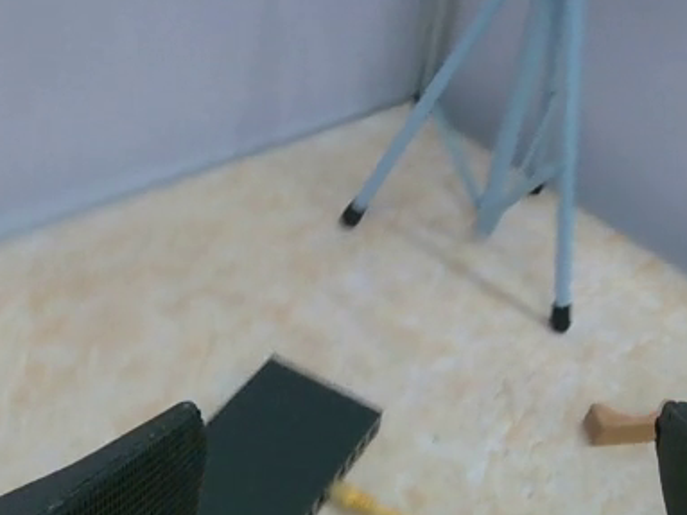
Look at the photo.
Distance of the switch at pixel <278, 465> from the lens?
Looks like 20.9 in.

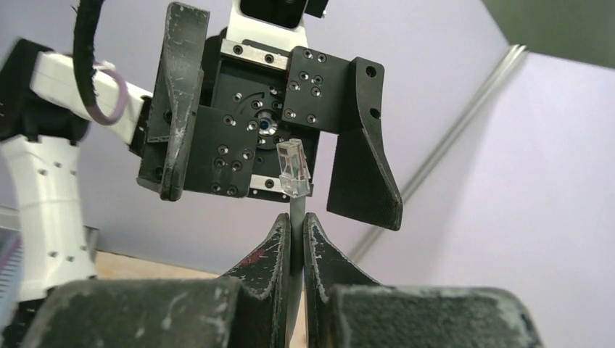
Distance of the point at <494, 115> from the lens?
Looks like 34.5 in.

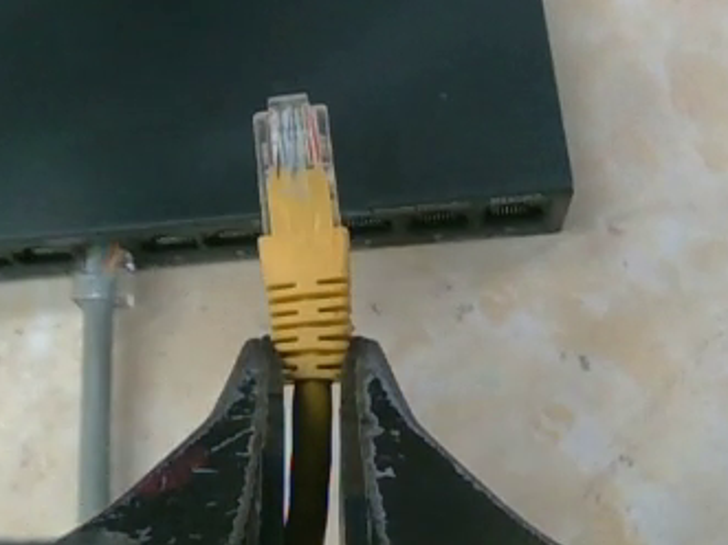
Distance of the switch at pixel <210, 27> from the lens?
Looks like 8.5 in.

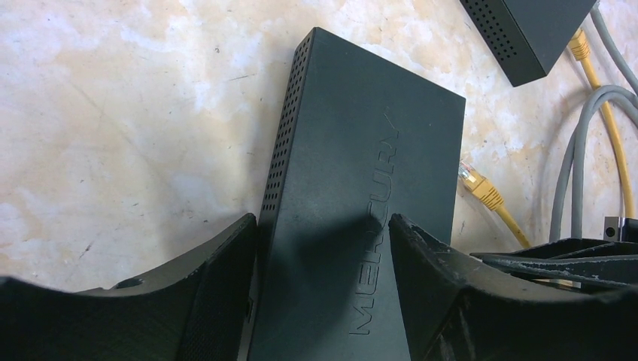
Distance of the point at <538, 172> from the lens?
Looks like 10.1 in.

